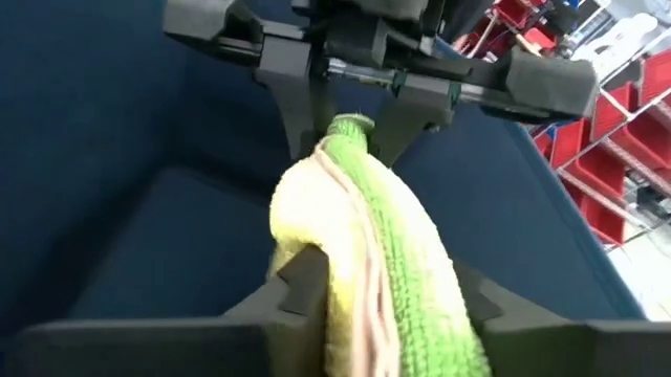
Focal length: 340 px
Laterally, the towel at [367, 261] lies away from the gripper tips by 0.003m left.
